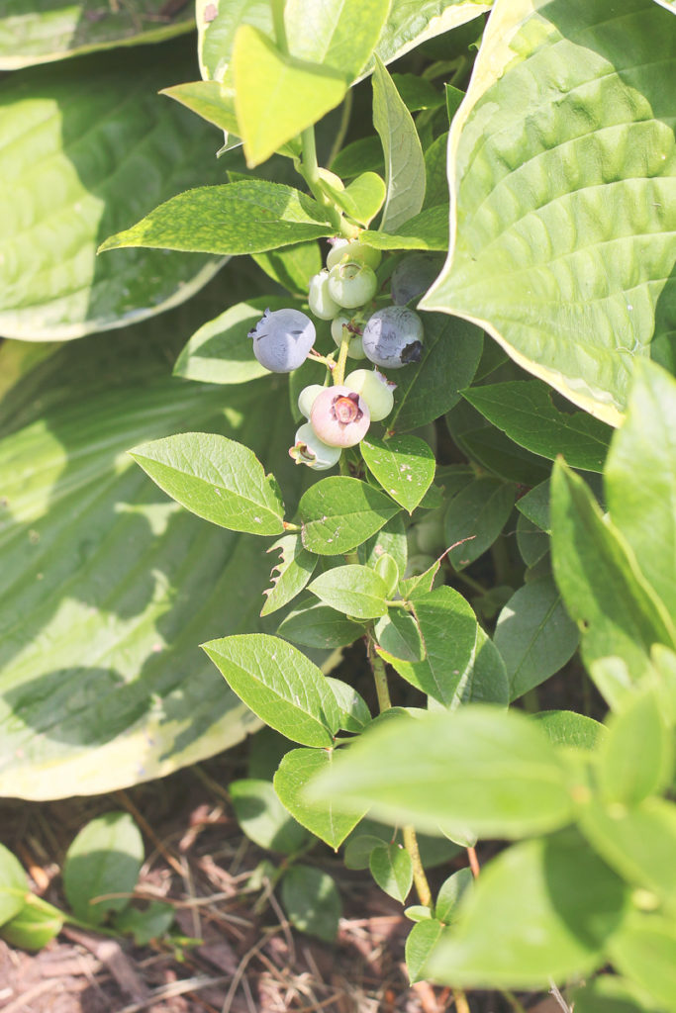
Input: Could a parallel gripper set to 8 cm close around the blueberry cluster @ 362,338? Yes or no?
Output: yes
Input: Any idea how wide the ripe blue blueberry @ 283,339 is (cm)?
Output: approx. 1.4 cm
Input: How far do you reckon the ripe blue blueberry @ 283,339 is from the blueberry cluster @ 362,338 (cm)?
Output: approx. 1.7 cm
